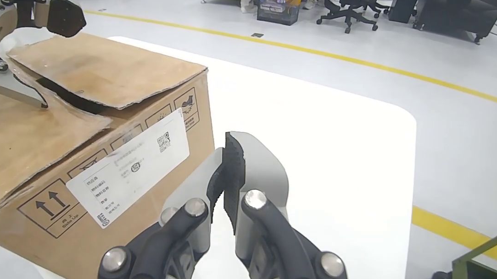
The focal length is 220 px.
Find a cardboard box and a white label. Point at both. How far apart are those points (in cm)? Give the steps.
Cardboard box: at (62, 193), depth ≈ 17.0 cm
White label: at (110, 185), depth ≈ 20.7 cm
Offset in the image plane ≈ 2.0 cm
Depth offset = 20.7 - 17.0 = 3.7 cm
Distance = sqrt(offset in the image plane^2 + depth offset^2) = sqrt(2.0^2 + 3.7^2) = 4.2 cm
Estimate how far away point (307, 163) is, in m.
0.360
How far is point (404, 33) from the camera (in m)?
2.471
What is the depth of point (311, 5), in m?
3.068
